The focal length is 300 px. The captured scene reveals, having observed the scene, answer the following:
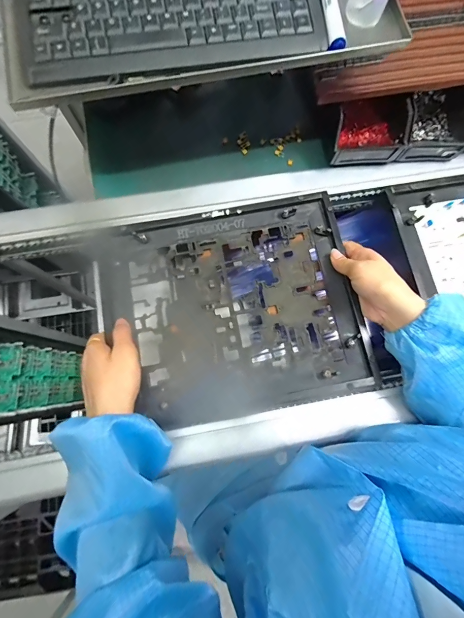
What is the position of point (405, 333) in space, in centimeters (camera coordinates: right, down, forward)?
(19.1, 2.7, 32.8)

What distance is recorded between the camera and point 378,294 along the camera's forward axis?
334 mm

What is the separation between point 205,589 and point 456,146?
0.62 m

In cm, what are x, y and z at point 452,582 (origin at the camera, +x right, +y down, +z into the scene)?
(12.1, 15.0, 16.4)

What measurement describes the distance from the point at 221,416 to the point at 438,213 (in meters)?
0.43

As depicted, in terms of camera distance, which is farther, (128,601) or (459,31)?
(459,31)

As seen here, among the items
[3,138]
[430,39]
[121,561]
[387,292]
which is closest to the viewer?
[121,561]

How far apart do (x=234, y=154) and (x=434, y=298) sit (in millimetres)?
341

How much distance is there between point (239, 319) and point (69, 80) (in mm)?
310

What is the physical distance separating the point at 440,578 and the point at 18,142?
959 millimetres

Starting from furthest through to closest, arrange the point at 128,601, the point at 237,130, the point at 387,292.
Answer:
the point at 237,130, the point at 387,292, the point at 128,601

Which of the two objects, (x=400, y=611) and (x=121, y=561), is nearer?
(x=400, y=611)

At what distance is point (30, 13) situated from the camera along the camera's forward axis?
0.957 feet

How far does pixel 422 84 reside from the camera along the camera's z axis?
380 millimetres

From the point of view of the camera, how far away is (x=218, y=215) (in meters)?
0.42

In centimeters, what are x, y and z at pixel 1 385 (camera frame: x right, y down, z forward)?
(-42.6, 14.2, 55.2)

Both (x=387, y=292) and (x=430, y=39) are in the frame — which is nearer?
(x=387, y=292)

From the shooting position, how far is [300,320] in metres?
0.40

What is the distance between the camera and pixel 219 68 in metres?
0.30

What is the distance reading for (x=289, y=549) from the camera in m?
0.25

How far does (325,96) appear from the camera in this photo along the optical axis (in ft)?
1.24

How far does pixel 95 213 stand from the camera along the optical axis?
17.60 inches

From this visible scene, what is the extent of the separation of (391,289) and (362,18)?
0.29 m
